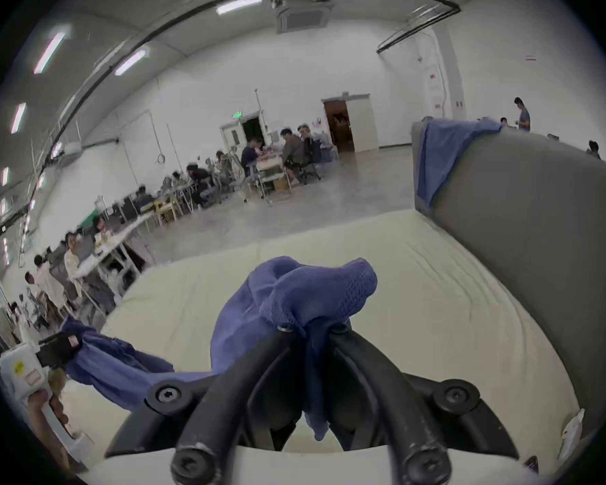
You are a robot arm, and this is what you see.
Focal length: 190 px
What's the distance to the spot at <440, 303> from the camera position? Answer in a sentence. From the viewpoint of this photo, the spot at <440, 303> is 49.2 centimetres away.
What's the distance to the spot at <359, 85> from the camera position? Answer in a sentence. From the viewpoint of this photo, the spot at <359, 85> is 504.4 centimetres away.
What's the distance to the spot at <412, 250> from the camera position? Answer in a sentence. From the viewpoint of this photo, the spot at <412, 250> is 73.6 centimetres away.
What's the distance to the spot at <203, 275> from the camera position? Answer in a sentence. From the viewpoint of this photo, the spot at <203, 275> is 95.6 centimetres away.
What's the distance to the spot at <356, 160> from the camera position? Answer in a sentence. From the viewpoint of this photo, the spot at <356, 160> is 508.4 centimetres away.
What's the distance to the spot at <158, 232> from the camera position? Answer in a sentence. From the viewpoint of this photo, the spot at <158, 232> is 402.4 centimetres away.
